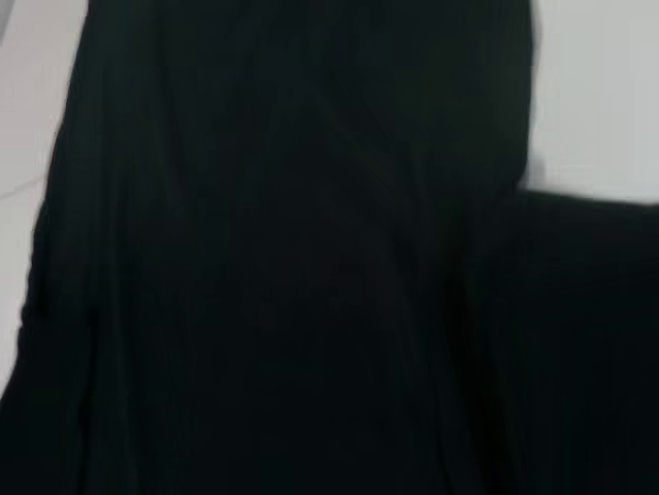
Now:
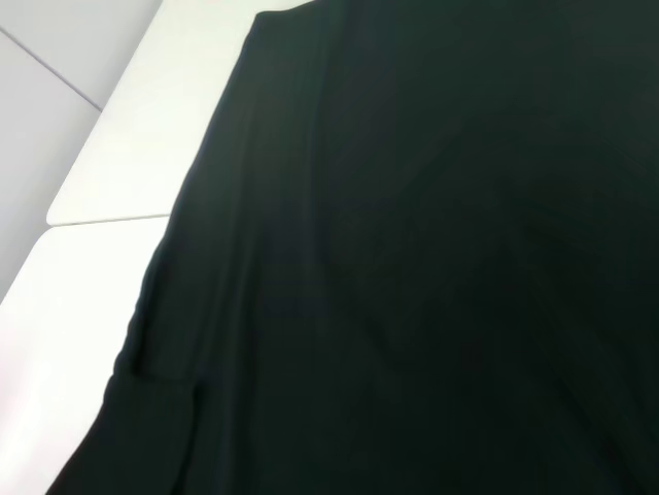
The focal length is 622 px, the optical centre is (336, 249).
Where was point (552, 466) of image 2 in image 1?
[359, 260]
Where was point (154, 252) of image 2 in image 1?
[40, 208]
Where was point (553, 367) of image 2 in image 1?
[353, 182]
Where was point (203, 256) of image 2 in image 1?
[80, 197]
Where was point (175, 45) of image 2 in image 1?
[32, 20]
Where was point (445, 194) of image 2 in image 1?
[262, 71]
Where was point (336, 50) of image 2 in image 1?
out of view
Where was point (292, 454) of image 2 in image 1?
[173, 331]
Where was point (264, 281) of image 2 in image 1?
[132, 199]
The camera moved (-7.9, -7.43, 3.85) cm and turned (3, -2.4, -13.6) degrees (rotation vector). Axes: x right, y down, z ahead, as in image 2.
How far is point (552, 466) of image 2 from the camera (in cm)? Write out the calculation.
In image 1: (359, 260)
Lens distortion: small
Corrected for the turn = (359, 260) rotated by (-3, 2.4, 13.6) degrees = (378, 301)
Shift in x = 378 - 552 = -174 px
Pixels from centre = 378 - 336 = 42 px
Depth = (focal length · move right - pixels from centre · move ahead) / shift = (622 · (-7.9) - 42 · 3.85) / (-174) = (-4913.8 - 161.7) / (-174) = -5075.5 / (-174) = 29.2 cm
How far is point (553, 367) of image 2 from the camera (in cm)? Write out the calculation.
In image 1: (353, 182)
Lens distortion: small
Corrected for the turn = (353, 182) rotated by (-3, 2.4, 13.6) degrees = (390, 223)
Shift in x = 390 - 553 = -163 px
Pixels from centre = 390 - 336 = 54 px
Depth = (focal length · move right - pixels from centre · move ahead) / shift = (622 · (-7.9) - 54 · 3.85) / (-163) = (-4913.8 - 207.9) / (-163) = -5121.7 / (-163) = 31.4 cm
